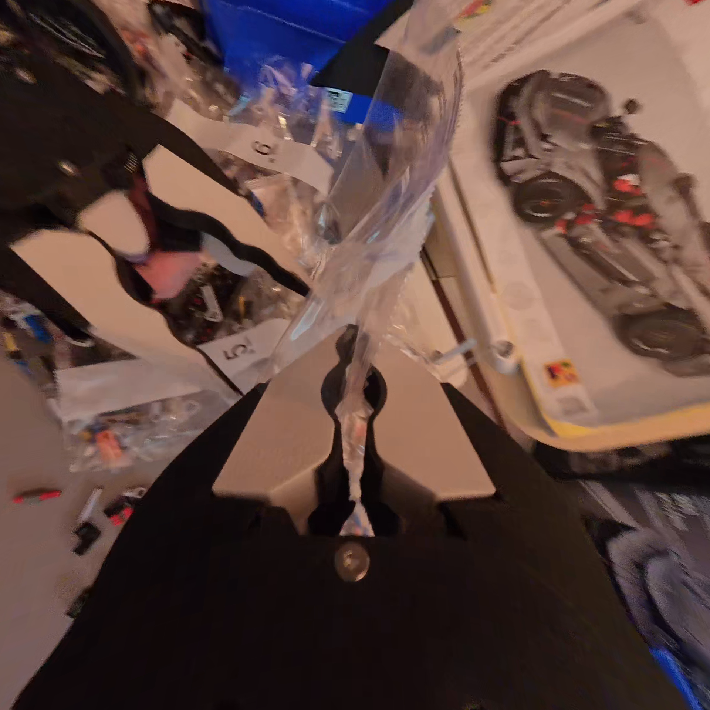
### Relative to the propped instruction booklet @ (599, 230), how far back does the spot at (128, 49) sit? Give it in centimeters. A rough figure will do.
Approx. 9 centimetres

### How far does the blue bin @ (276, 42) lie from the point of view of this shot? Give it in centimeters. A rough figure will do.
Approx. 34 centimetres

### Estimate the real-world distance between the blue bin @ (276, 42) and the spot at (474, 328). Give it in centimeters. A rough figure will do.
Approx. 40 centimetres

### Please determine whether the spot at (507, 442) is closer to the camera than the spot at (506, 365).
Yes

